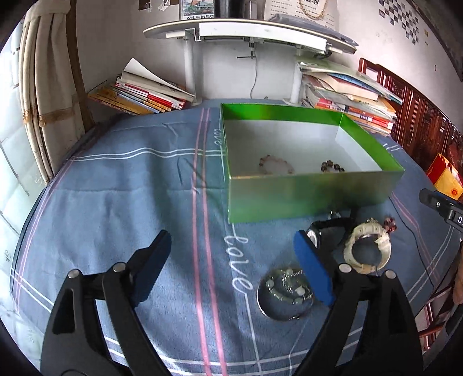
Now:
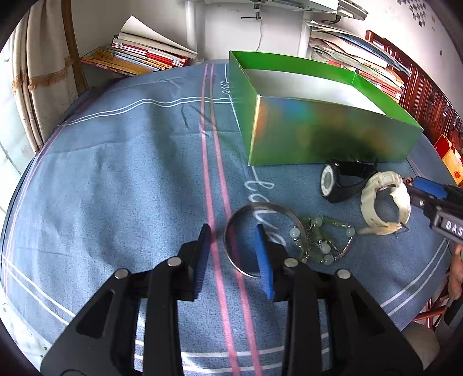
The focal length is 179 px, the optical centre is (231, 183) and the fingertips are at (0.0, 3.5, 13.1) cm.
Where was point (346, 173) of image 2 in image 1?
[325, 226]
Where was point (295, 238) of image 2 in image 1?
[270, 288]
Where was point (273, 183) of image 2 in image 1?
[247, 238]
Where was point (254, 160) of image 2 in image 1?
[233, 219]
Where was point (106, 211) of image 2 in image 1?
[115, 253]
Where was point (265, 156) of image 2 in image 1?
[243, 215]
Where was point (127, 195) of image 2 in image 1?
[132, 242]
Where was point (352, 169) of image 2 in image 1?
[330, 223]
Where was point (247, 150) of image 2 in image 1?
[227, 211]
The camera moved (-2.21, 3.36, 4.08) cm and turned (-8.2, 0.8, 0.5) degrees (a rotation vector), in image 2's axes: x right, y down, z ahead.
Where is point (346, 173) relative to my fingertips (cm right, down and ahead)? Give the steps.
Match in image 1: (325, 226)
Lens distortion: too large to triangulate
Depth ≈ 14.5 cm
Right of the camera ≈ 11.1 cm
Down from the camera ≈ -1.0 cm
Offset = (right, down, depth) - fingertips = (11.1, -1.0, 14.5) - (0.0, 3.5, 13.1) = (11.1, -4.5, 1.4) cm
Between the fingers? no
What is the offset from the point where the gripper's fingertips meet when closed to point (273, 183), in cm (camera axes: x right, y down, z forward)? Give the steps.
Match in image 1: (247, 238)
Lens distortion: small
With the camera's turn undone = (247, 238) rotated by (8.2, -0.8, -0.5) degrees = (244, 211)
Shift in x = 244 - 273 = -29 px
Pixels from centre = 244 - 231 = 13 px
Depth = (focal length · move right - pixels from centre · move ahead) / shift = (179 · (-2.21) - 13 · 4.08) / (-29) = (-395.59 - 53.04) / (-29) = -448.63 / (-29) = 15.5 cm
Right of the camera = (x - centre x) · depth / focal length = (273 - 231) · 15.5 / 179 = 3.6 cm
Down from the camera = (y - centre y) · depth / focal length = (183 - 183) · 15.5 / 179 = 0.0 cm
Offset = (right, down, depth) - fingertips = (3.6, 0.0, 15.5) - (0.0, 3.5, 13.1) = (3.6, -3.5, 2.4) cm
Between the fingers? no
